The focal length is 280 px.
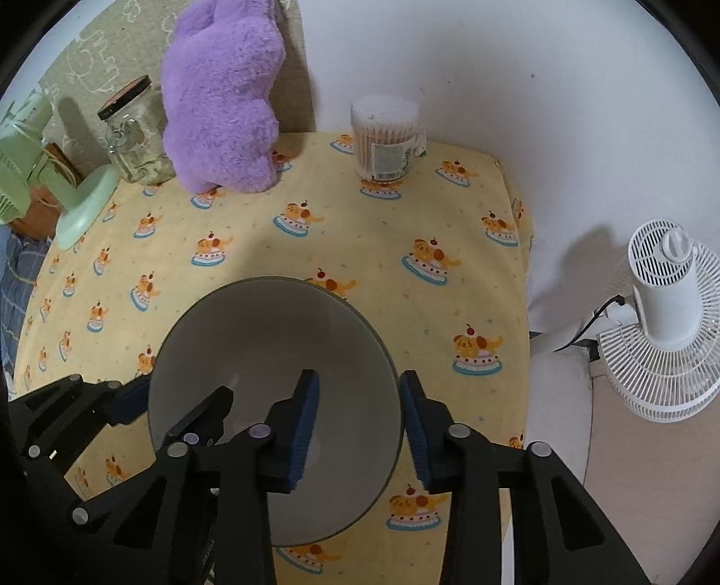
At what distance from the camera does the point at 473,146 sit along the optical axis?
26.5 cm

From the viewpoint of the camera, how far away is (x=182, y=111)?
0.506 feet

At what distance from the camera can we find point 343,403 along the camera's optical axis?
0.427 ft

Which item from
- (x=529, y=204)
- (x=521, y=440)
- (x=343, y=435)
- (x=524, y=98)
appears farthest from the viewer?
(x=529, y=204)

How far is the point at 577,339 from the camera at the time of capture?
335 mm

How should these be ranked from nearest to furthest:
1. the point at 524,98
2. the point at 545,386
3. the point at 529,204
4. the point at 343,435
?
the point at 343,435
the point at 524,98
the point at 529,204
the point at 545,386

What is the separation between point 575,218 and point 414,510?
44.1cm

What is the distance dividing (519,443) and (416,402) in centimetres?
13.3

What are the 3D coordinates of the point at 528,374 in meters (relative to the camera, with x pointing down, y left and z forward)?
(0.050, -0.129, 0.179)

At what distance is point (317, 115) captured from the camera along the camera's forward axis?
26.0 cm

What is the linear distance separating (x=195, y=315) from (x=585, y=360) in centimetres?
128.4

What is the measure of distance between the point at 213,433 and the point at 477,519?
111mm

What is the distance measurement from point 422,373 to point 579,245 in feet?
1.402

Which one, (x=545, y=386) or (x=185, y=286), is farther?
(x=545, y=386)

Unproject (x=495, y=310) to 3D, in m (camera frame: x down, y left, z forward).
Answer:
(0.001, -0.104, 0.192)

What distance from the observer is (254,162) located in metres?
0.209

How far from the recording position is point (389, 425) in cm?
10.7

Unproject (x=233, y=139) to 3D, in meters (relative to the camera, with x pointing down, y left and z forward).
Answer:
(-0.138, 0.102, 0.180)

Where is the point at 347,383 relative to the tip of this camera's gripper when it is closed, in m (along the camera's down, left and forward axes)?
(-0.001, 0.006, 0.000)

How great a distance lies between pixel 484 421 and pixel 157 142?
418mm

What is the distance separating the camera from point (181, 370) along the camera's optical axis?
12.1 cm

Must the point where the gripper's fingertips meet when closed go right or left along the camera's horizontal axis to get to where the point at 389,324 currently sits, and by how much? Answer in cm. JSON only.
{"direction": "right", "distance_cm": 2.1}

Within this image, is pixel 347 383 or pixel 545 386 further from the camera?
pixel 545 386

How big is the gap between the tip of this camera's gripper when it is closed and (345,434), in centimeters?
2.6

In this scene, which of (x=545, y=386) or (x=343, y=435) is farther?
(x=545, y=386)

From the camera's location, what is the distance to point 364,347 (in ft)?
0.393

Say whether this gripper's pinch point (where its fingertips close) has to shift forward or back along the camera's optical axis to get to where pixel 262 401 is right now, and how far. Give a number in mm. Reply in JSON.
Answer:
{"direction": "forward", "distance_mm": 20}
